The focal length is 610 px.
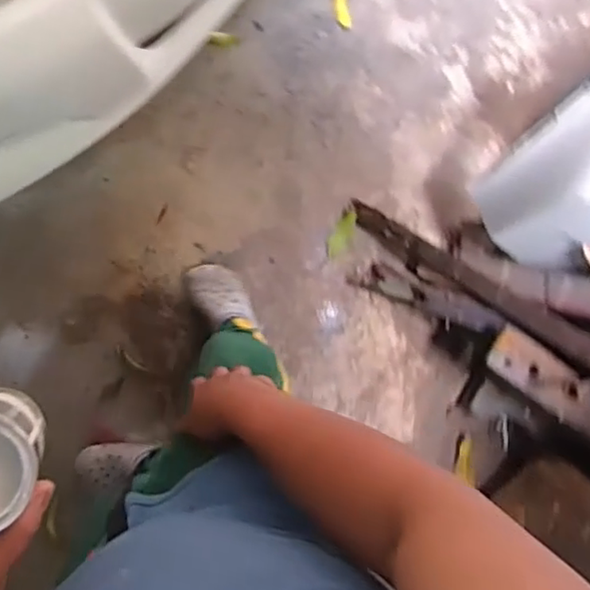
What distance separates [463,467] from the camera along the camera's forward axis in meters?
1.535

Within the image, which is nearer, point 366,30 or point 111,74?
point 111,74

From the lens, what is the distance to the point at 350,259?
1519 millimetres

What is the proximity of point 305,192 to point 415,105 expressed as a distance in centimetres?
37.9

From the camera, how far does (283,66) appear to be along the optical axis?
59.37 inches

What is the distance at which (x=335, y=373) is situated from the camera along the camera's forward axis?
4.986 feet

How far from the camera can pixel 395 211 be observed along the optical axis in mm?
1553

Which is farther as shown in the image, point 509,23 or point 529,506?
point 509,23

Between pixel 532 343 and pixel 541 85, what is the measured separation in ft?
2.289

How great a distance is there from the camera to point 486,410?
1526 millimetres

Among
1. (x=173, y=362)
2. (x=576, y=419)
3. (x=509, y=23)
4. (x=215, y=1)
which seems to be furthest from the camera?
(x=509, y=23)

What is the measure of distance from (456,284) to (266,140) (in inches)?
21.77

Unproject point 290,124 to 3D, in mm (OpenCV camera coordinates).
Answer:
(-16, -443, 1516)

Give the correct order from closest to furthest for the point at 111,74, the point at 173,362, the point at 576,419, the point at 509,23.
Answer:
the point at 111,74
the point at 576,419
the point at 173,362
the point at 509,23

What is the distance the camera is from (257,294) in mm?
1504

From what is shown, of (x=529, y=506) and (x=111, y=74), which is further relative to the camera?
(x=529, y=506)

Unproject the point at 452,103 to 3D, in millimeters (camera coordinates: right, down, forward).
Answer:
(396, -509, 1601)

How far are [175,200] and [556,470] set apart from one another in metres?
0.983

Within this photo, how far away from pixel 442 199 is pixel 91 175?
86.8 centimetres

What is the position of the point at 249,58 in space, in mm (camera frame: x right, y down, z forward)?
(-119, -618, 1491)

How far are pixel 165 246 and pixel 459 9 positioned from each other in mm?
1014

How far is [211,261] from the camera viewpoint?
58.76 inches

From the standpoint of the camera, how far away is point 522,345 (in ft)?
4.391
